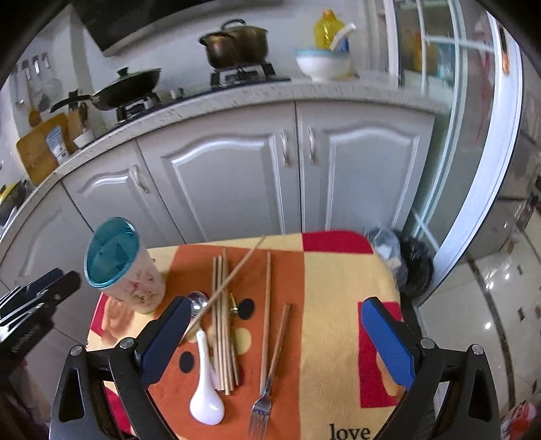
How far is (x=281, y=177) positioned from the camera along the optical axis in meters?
0.57

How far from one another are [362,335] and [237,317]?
186 mm

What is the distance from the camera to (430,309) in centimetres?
65.1

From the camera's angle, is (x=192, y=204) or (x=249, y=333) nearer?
(x=249, y=333)

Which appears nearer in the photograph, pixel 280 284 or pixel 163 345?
pixel 163 345

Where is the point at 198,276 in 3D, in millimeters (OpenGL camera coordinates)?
(-134, -66, -358)

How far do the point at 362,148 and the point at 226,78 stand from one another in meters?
0.54

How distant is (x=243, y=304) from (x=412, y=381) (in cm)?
28.3

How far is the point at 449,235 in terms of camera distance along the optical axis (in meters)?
0.49

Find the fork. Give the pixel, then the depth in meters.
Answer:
(262, 406), 0.202 meters

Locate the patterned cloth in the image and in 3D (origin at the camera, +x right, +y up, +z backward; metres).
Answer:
(338,288), at (0.103, -0.076, -0.311)

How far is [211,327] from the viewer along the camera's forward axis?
11.39 inches

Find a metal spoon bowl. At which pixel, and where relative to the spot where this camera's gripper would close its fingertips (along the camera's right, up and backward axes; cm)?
(198, 301), offset (-11.7, -5.9, -17.3)

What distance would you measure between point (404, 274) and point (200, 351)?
0.67 m

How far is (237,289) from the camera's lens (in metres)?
0.33

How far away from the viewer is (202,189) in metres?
0.59

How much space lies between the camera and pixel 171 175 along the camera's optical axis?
54.1 centimetres

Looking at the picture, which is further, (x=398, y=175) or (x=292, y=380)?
(x=398, y=175)

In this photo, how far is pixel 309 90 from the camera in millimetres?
374

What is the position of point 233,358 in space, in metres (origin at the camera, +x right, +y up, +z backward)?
(-0.054, -0.163, -0.249)

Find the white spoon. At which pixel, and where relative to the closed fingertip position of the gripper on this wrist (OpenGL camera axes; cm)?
[204, 389], offset (-9.3, -16.5, -8.9)
